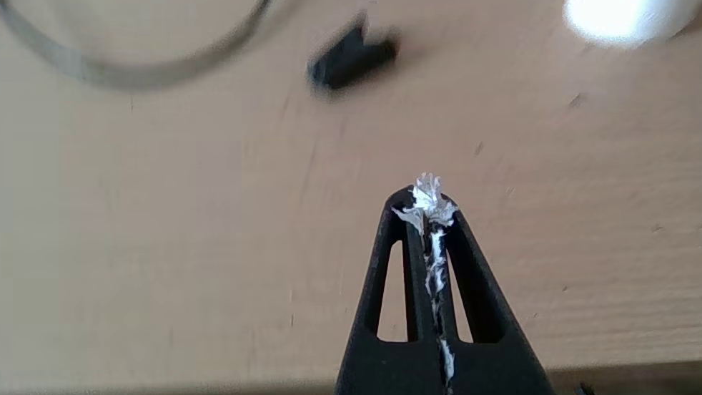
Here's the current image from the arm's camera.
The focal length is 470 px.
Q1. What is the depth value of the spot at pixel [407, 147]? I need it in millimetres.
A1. 285 millimetres

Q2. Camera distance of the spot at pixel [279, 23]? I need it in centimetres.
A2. 36.9 centimetres

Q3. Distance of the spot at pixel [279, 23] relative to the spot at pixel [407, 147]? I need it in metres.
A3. 0.160 metres

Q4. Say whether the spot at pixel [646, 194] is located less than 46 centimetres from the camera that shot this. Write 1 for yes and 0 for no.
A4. 1

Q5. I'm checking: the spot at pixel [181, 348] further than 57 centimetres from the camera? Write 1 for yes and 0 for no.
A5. 0

